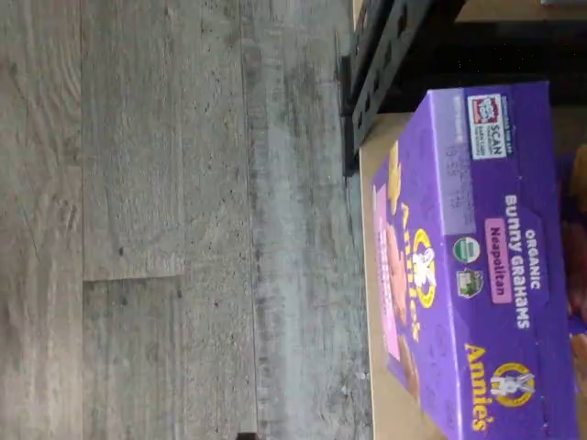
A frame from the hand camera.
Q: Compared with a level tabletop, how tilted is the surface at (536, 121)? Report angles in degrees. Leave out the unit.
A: 2
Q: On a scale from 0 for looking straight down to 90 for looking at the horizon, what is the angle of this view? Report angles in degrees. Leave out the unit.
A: 8
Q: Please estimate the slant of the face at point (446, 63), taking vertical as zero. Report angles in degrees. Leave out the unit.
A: 58
